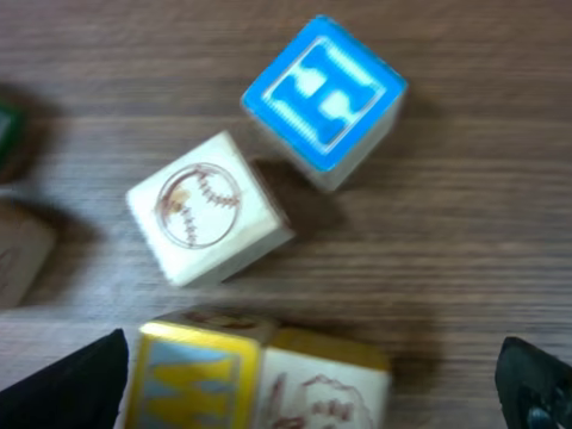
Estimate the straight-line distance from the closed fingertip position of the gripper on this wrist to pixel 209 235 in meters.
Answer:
0.039

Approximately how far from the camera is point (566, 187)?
0.114m

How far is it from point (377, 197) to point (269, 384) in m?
0.064

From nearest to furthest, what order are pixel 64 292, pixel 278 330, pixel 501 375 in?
pixel 501 375
pixel 278 330
pixel 64 292

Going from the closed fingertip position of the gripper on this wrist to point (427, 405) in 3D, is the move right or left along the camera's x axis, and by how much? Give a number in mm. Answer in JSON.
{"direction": "right", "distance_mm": 36}

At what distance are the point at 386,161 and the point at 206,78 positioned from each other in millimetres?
68

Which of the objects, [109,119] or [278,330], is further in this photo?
[109,119]

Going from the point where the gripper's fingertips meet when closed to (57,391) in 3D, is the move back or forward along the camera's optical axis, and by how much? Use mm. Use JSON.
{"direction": "back", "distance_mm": 22}

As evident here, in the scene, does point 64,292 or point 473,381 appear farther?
point 64,292

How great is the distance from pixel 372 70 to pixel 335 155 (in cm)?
2.4

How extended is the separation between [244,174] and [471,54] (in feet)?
0.287

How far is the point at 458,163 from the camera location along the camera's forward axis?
0.392 feet

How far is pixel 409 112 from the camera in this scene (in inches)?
4.88

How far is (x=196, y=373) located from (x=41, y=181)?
9.3 cm

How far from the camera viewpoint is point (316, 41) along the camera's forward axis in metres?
0.098

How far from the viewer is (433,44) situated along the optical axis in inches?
4.95

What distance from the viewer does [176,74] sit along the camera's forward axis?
0.138 metres

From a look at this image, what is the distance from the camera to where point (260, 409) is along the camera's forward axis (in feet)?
0.294

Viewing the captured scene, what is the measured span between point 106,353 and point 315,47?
89 millimetres

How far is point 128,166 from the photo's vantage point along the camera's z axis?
0.136 meters

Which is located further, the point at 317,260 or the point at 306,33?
the point at 317,260

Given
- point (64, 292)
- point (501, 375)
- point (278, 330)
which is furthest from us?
point (64, 292)

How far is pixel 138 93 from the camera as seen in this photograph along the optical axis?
139 mm

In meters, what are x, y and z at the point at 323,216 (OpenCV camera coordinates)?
(0.012, 0.001, 0.124)

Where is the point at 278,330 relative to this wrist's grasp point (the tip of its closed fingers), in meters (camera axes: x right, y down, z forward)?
(-0.008, -0.002, 0.016)

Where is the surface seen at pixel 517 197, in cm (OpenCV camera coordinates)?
(7.3, -0.5, 11.5)

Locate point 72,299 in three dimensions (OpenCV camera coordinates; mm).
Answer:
(-70, 28, 132)
